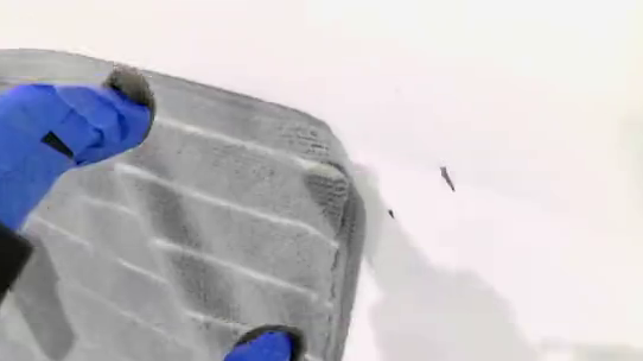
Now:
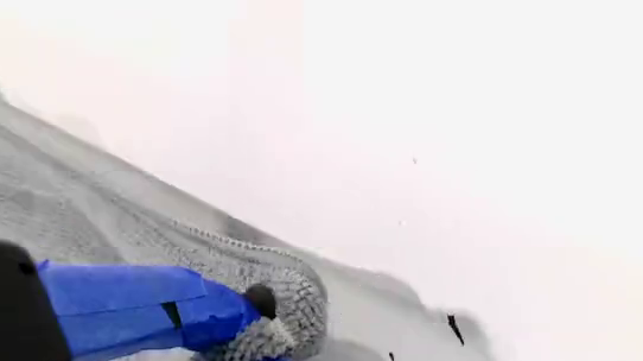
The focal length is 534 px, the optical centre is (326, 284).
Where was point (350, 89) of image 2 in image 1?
out of view
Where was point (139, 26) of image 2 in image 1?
out of view
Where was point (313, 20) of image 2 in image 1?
out of view
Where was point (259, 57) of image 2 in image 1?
out of view
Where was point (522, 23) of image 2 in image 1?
out of view
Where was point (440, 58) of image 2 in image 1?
out of view
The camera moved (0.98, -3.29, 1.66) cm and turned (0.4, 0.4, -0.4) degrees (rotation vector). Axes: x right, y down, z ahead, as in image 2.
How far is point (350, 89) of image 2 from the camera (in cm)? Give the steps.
Same point in image 1: out of view, so can't triangulate
Estimated depth ≈ 14.5 cm
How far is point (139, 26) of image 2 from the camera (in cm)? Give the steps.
Same point in image 1: out of view, so can't triangulate
Estimated depth ≈ 18.1 cm
